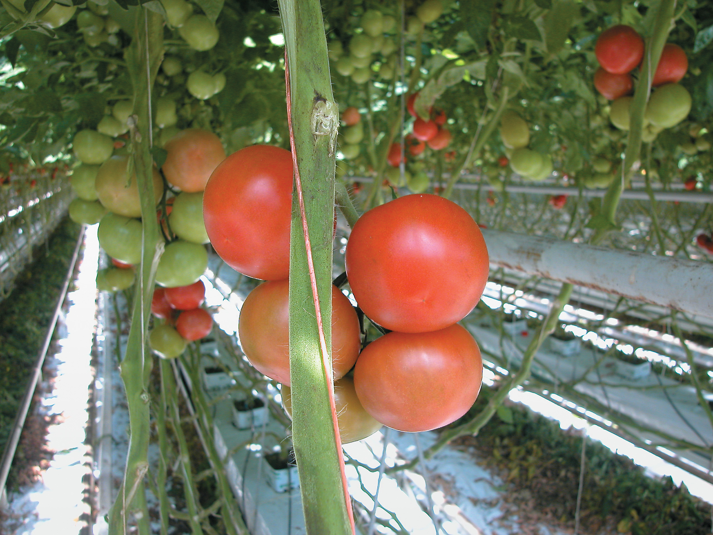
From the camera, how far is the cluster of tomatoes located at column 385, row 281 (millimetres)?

It's roughly 309 millimetres from the lens.

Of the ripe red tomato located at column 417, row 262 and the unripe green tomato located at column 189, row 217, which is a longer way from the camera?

My answer is the unripe green tomato.

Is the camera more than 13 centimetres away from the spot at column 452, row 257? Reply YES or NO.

YES

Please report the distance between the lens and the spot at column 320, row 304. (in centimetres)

22.4 centimetres or so.

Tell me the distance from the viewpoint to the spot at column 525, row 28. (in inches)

Maybe 27.2 inches.

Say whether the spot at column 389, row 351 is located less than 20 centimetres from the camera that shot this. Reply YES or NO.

NO

